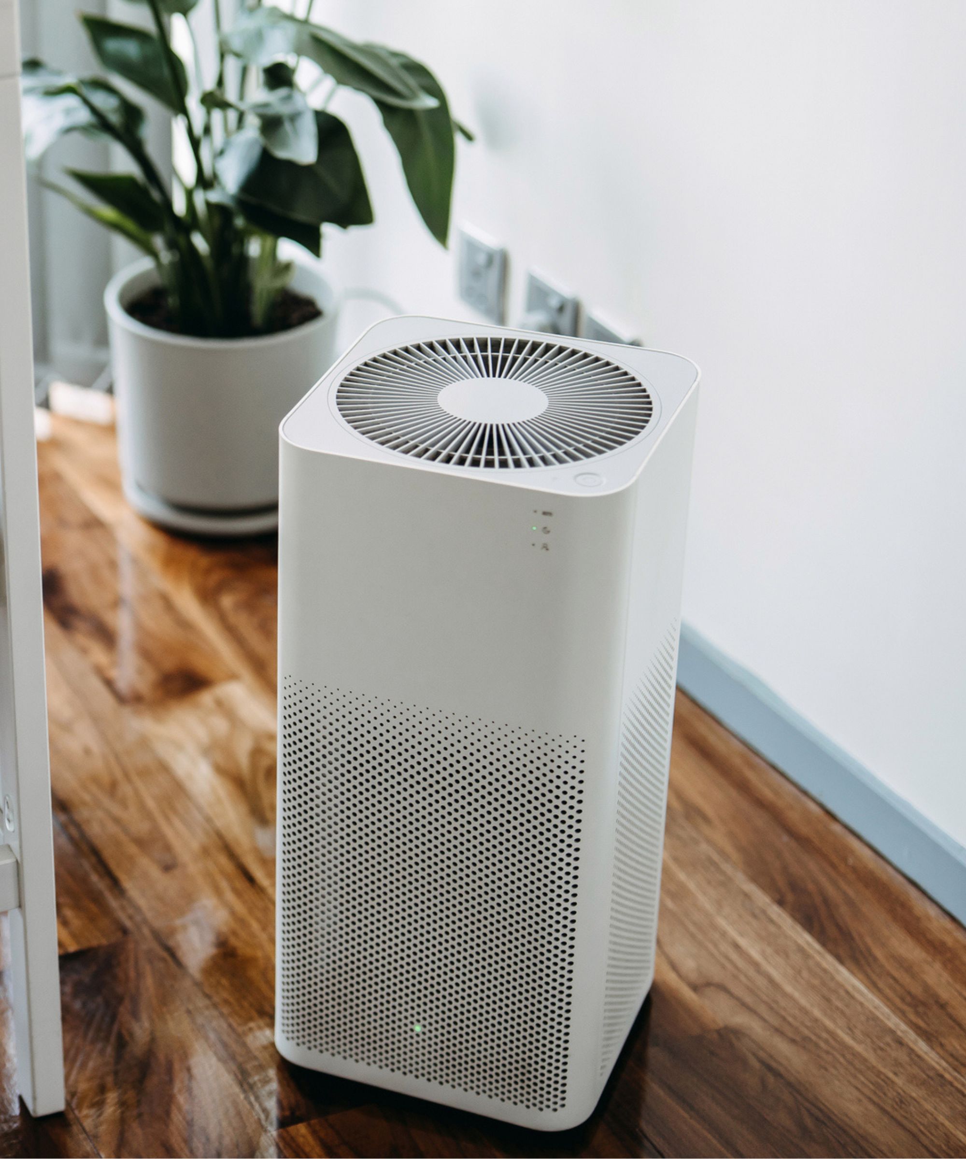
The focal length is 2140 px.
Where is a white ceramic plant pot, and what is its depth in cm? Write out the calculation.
Position in the image: (209, 409)
Opposite edges: (172, 525), (297, 261)
Size in pixels = sqrt((297 - 172)^2 + (525 - 261)^2) = 292 px
True size: about 29.7 cm
Distance = focal length * true size / size in pixels = 2140 * 29.7 / 292 = 217.7 cm
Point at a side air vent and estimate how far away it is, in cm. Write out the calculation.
Position in the image: (639, 844)
Opposite edges: (604, 1070), (674, 625)
Size in pixels = sqrt((674 - 604)^2 + (1070 - 625)^2) = 450 px
True size: about 32.5 cm
Distance = focal length * true size / size in pixels = 2140 * 32.5 / 450 = 154.6 cm
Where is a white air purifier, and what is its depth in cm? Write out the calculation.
Position in the image: (479, 712)
Opposite edges: (456, 1106), (496, 329)
Size in pixels = sqrt((496 - 456)^2 + (1106 - 329)^2) = 778 px
True size: about 52.8 cm
Distance = focal length * true size / size in pixels = 2140 * 52.8 / 778 = 145.2 cm
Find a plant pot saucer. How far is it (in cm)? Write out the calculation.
Position in the image: (201, 517)
Opposite edges: (128, 501), (276, 529)
Size in pixels = sqrt((276 - 128)^2 + (529 - 501)^2) = 151 px
True size: about 15.8 cm
Distance = focal length * true size / size in pixels = 2140 * 15.8 / 151 = 223.9 cm
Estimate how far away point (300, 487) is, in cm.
139.5
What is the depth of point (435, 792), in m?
1.458
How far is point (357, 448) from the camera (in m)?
1.382
